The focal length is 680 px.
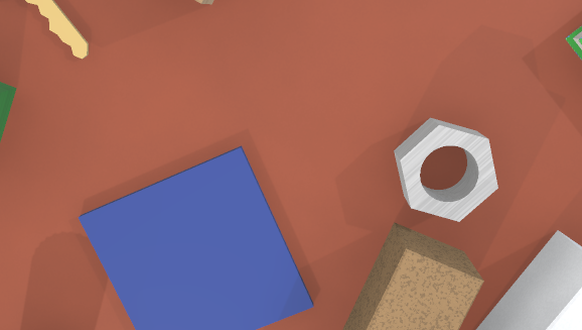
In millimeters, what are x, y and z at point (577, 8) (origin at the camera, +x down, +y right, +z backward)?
(-57, 104, -250)

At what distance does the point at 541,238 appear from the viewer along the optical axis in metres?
0.269

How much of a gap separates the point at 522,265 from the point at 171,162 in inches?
5.68

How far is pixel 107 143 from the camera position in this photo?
0.263m

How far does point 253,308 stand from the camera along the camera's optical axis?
0.898 feet

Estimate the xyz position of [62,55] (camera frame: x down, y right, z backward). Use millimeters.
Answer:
(-42, -87, -256)

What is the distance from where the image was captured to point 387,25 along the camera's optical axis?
9.91 inches

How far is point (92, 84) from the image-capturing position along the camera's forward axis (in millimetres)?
258

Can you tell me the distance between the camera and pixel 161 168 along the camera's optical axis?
10.43 inches

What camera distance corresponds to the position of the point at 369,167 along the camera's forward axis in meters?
0.264

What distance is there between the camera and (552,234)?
269mm

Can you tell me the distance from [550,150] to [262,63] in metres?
0.115

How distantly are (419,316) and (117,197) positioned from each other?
12.4cm
